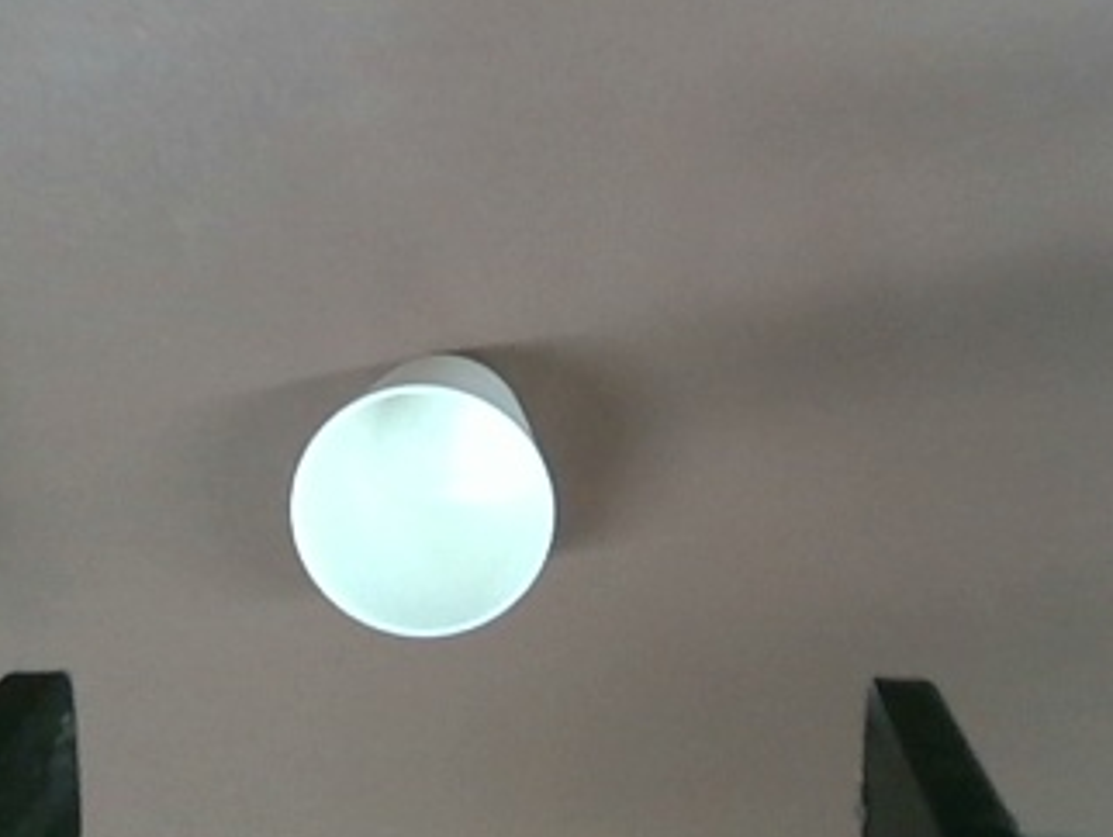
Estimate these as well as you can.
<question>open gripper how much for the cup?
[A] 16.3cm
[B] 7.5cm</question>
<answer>[B] 7.5cm</answer>
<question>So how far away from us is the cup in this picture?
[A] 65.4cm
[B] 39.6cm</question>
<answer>[B] 39.6cm</answer>
